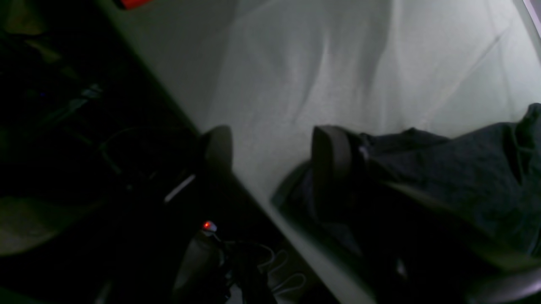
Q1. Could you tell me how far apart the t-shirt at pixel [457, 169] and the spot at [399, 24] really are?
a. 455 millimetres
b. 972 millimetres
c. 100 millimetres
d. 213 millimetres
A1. d.

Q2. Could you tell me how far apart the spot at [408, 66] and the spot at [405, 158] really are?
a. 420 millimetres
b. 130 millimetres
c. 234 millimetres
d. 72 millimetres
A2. b.

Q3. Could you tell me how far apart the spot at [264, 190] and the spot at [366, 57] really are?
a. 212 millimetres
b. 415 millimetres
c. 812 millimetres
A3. a.

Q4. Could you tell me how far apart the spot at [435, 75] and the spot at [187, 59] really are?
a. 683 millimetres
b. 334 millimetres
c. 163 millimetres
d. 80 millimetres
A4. b.

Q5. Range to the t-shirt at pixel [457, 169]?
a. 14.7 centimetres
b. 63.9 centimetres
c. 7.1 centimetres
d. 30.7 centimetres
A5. d.

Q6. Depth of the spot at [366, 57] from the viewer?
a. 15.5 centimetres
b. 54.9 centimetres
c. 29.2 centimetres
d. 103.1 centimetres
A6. c.

